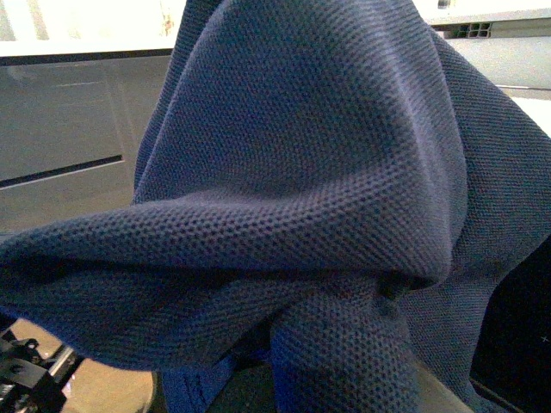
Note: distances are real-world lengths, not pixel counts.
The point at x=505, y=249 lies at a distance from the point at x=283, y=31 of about 88 mm.
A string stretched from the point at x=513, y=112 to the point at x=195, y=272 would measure 94 mm.
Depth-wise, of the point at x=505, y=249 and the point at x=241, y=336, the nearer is the point at x=241, y=336.
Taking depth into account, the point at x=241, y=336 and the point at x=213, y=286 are 12 mm apart.
